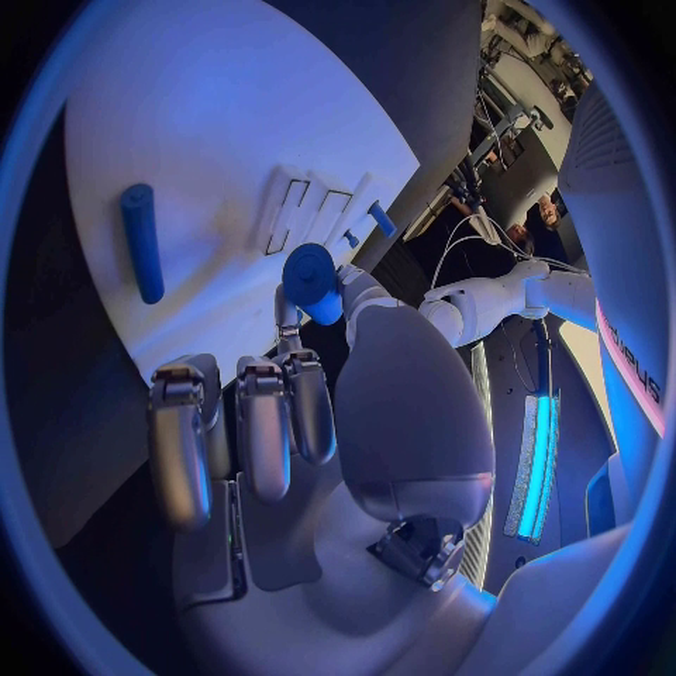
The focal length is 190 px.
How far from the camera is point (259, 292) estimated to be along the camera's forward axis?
0.190 meters

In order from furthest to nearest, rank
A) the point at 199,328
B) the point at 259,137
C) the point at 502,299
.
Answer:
the point at 502,299
the point at 199,328
the point at 259,137

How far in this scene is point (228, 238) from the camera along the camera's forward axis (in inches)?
4.23

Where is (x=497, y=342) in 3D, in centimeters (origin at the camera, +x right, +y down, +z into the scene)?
(264.2, 7.0, 236.5)

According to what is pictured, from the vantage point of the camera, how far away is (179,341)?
13.0cm

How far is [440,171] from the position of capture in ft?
1.183

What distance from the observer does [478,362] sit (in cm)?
262.3

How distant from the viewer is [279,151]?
87mm

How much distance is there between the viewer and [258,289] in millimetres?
183

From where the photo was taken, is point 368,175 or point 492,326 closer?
point 368,175

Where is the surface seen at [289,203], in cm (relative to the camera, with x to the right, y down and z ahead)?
(-2.8, -7.0, 11.1)

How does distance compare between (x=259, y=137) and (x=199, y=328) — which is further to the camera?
(x=199, y=328)

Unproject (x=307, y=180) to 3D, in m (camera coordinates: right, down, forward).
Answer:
(-0.016, -0.081, 0.107)

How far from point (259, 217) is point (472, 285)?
1.291 feet

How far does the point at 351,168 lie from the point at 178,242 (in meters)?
0.144

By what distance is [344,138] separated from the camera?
0.363ft

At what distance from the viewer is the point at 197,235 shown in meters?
0.086

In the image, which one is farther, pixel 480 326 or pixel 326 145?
pixel 480 326

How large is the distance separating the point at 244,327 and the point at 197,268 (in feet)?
0.405

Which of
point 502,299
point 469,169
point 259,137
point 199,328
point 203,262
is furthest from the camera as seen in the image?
point 469,169

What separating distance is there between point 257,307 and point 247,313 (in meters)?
0.014

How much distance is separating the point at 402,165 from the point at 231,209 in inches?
8.85

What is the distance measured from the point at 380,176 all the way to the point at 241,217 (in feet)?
0.562
